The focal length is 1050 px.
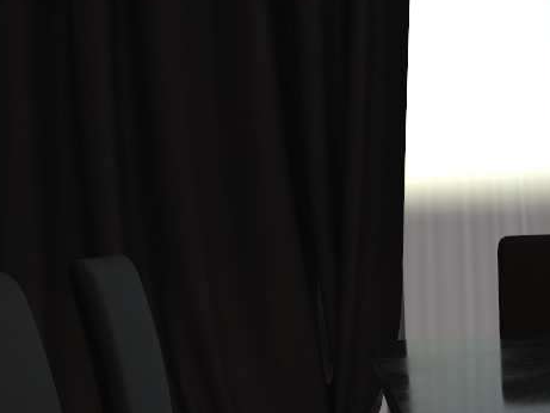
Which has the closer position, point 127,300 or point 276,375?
point 127,300

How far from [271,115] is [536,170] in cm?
107

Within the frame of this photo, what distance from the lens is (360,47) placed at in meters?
3.84

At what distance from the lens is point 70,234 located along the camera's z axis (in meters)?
3.81

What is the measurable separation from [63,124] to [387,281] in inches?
49.1

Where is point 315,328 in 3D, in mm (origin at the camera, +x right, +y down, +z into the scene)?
(149, 450, 3918)

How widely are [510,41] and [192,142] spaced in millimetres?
1279

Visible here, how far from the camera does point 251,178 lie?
12.6 ft

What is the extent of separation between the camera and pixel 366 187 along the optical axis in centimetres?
393

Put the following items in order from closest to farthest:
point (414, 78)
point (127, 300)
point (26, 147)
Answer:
point (127, 300) → point (26, 147) → point (414, 78)

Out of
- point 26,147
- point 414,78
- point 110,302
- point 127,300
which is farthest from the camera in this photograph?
point 414,78

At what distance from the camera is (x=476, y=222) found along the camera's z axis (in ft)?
13.4

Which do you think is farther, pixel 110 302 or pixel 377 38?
pixel 377 38

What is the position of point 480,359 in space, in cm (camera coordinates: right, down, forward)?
(35, 27, 179)

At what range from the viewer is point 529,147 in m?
4.09

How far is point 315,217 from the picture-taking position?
387 centimetres

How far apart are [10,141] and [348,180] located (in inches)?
44.2

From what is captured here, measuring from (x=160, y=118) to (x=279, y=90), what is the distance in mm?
439

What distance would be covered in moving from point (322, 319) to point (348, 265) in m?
0.27

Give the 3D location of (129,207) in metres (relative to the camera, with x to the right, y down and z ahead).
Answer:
(-0.49, 0.00, 3.85)

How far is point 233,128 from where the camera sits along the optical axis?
386 centimetres

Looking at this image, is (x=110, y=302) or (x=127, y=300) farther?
(x=127, y=300)

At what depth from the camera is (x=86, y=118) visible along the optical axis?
12.2 feet
